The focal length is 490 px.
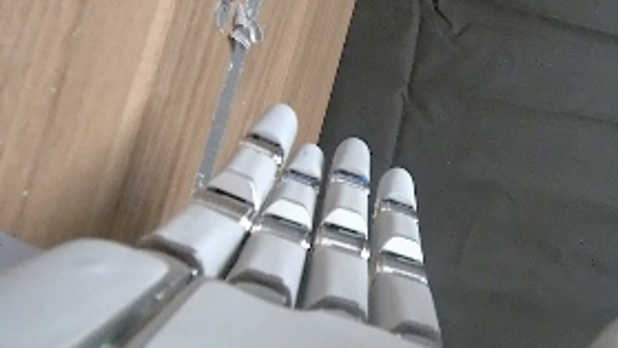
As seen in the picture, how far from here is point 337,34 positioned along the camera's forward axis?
506 mm

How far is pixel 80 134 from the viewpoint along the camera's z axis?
182 millimetres

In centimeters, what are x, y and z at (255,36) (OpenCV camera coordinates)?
(-2.7, -7.0, 28.9)

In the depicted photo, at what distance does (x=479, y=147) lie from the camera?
1.708ft

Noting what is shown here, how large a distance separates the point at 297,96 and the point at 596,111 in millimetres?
337

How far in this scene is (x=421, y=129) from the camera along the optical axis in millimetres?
534

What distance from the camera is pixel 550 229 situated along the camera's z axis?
19.61 inches

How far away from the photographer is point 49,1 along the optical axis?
0.156 m

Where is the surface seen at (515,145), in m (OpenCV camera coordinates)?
(0.229, -0.030, 0.514)

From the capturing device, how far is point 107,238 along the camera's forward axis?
21.1 cm

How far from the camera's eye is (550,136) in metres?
0.508

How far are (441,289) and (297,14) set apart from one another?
305 millimetres

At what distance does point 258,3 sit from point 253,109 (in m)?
0.063

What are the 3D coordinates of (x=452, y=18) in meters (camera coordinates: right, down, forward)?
(0.164, -0.162, 0.541)

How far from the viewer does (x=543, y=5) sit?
0.525 metres

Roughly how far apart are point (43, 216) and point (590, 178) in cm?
50.7

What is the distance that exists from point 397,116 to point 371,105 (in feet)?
0.104

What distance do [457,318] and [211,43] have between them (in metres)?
0.384
